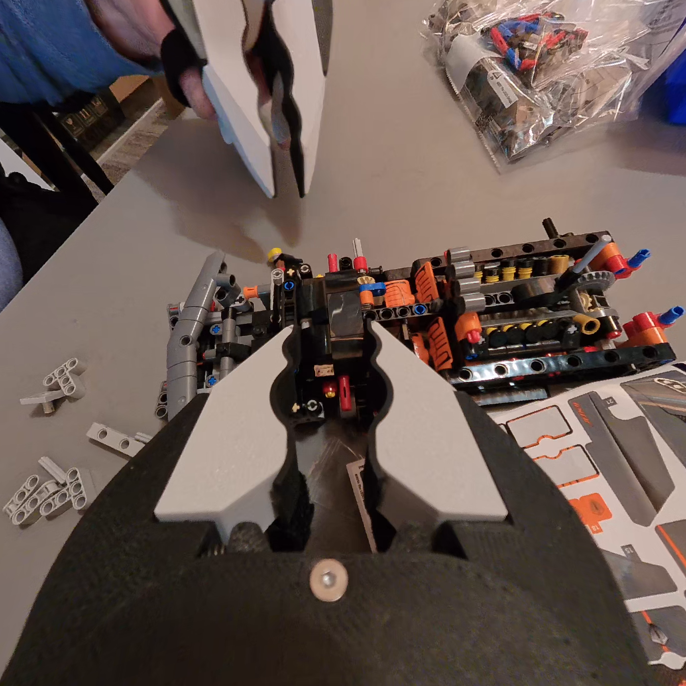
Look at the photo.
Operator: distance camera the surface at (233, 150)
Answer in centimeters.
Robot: 28.8 centimeters
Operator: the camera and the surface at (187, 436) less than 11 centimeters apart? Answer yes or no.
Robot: Yes
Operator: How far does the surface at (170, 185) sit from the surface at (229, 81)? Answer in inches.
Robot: 5.4 inches
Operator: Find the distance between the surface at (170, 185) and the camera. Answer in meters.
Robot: 0.275 meters
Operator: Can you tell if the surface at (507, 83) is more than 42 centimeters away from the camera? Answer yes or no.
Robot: No
